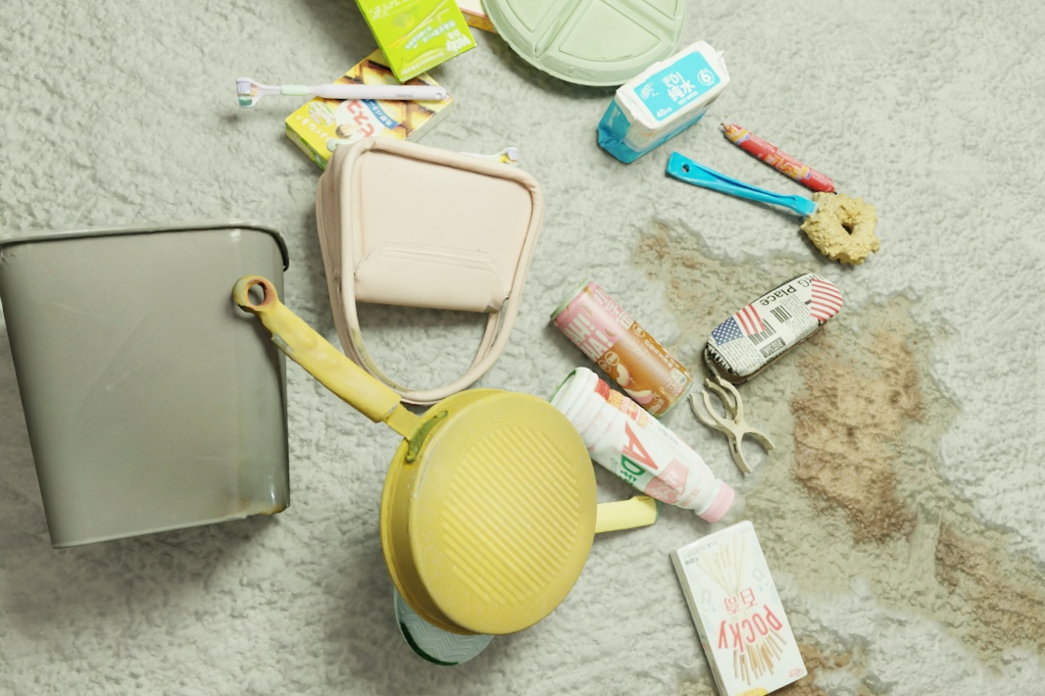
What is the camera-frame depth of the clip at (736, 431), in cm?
91.2
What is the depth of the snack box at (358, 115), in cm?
87.5
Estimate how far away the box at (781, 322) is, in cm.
92.6
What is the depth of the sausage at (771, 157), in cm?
100.7
